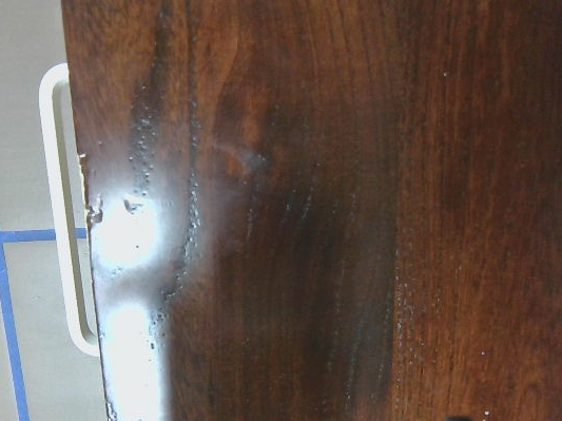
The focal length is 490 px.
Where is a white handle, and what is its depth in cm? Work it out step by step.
Pixel: (56, 78)
Opposite edges: (51, 69), (82, 351)
Apparent span = sqrt((82 - 51)^2 + (351 - 69)^2) = 284 px
Physical span: about 16.3 cm
Distance from the camera = focal length * physical span / apparent span = 490 * 16.3 / 284 = 28.1 cm
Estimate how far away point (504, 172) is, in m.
0.225
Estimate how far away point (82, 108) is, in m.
0.220
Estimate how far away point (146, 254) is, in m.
0.234
